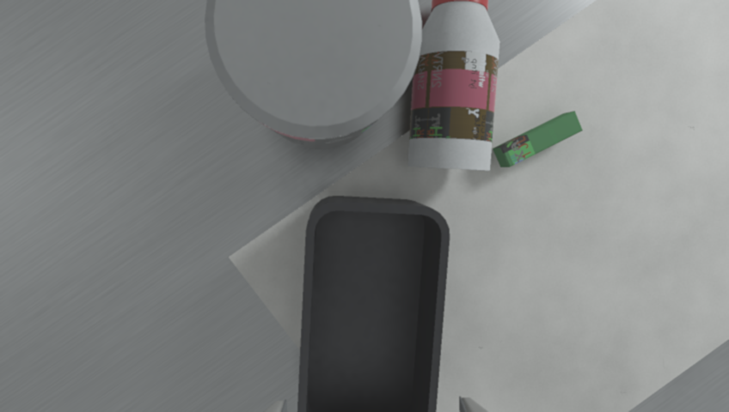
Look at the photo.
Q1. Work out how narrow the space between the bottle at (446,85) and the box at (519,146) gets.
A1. roughly 12 mm

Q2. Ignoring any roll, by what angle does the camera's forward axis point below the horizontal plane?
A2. roughly 82°

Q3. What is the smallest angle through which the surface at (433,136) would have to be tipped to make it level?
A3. roughly 38°

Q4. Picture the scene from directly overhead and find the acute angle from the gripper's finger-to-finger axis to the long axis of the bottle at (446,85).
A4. roughly 86°

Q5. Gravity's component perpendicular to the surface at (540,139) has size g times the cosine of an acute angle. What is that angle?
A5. roughly 0°

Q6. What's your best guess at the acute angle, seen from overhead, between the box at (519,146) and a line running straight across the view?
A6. roughly 26°

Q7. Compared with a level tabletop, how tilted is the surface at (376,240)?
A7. roughly 0°

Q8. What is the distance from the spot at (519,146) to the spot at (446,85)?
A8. roughly 67 mm

